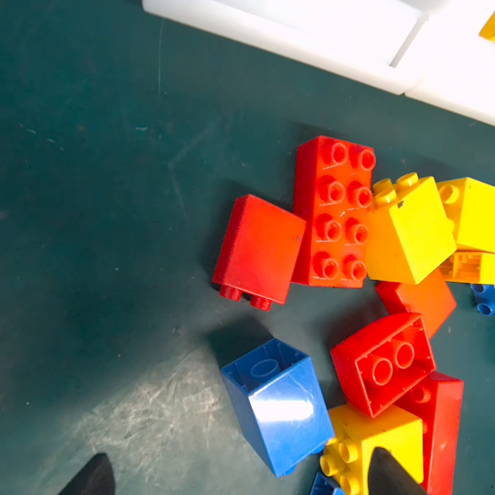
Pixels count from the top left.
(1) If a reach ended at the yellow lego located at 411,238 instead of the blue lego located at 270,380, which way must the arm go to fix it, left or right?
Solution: left
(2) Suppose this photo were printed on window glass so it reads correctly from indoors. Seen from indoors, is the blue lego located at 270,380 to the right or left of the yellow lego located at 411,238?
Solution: left
